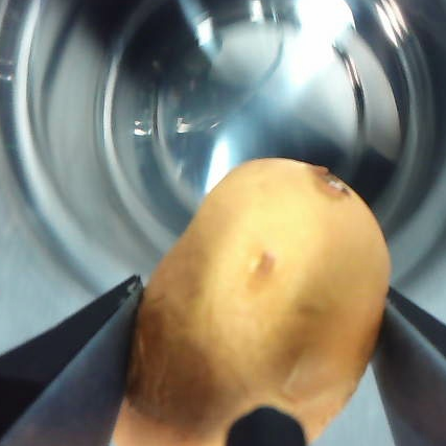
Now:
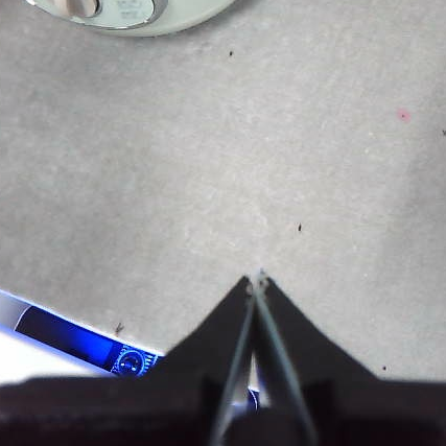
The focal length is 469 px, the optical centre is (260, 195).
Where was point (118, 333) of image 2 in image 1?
out of view
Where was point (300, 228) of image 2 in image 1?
out of view
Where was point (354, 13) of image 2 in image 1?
out of view
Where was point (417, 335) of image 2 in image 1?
out of view
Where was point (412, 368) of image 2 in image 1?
out of view
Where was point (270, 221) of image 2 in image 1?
out of view
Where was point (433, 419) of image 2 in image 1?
on the gripper
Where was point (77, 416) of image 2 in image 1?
on the gripper
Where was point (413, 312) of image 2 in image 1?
out of view
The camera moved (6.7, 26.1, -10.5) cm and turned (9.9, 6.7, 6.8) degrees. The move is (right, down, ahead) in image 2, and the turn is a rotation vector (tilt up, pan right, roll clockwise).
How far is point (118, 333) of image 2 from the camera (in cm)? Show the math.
Match in image 1: out of view, so can't triangulate
Depth by eye ≈ 37.4 cm
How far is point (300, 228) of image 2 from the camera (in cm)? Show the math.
Match in image 1: out of view, so can't triangulate
Depth by eye ≈ 39.1 cm
